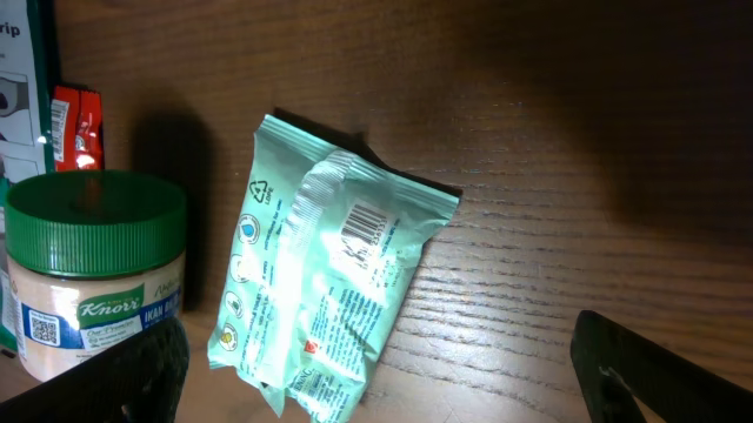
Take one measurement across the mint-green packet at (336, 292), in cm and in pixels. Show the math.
Real span: about 7.4 cm
Opposite edges: (232, 247), (394, 318)
Apparent span = sqrt((394 - 232)^2 + (318 - 247)^2) = 177 px
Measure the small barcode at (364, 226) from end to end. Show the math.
Real span: about 2.0 cm
Opposite edges: (350, 257), (373, 208)
Apparent span = sqrt((373 - 350)^2 + (257 - 208)^2) = 54 px
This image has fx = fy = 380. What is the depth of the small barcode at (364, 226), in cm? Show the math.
Depth = focal length * real span / apparent span = 380 * 2.0 / 54 = 14.1 cm
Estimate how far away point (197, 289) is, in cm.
21.0
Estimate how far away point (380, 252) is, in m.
0.14
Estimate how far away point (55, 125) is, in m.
0.21
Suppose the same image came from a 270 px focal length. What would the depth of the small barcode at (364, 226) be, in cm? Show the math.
Depth = focal length * real span / apparent span = 270 * 2.0 / 54 = 10.0 cm
